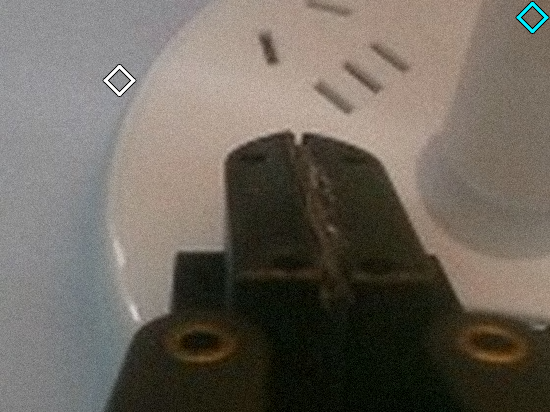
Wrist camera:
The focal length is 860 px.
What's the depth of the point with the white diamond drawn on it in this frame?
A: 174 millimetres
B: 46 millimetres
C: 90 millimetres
A
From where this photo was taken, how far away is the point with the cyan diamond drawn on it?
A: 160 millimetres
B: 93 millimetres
B
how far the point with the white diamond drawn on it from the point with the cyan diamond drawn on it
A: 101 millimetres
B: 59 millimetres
A
